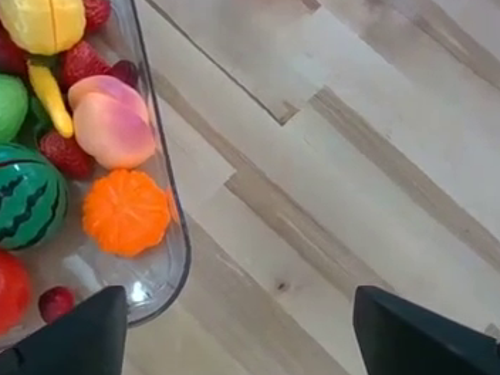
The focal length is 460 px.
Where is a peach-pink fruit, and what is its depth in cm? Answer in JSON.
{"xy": [115, 137], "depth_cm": 27.3}
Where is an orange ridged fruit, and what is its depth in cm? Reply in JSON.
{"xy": [128, 205], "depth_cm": 26.7}
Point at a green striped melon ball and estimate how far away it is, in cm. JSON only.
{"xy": [7, 183], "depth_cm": 24.3}
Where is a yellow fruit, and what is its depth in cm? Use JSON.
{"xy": [39, 0], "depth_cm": 25.5}
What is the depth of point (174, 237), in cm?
30.3
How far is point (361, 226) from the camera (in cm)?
30.4
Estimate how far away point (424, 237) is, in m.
0.302
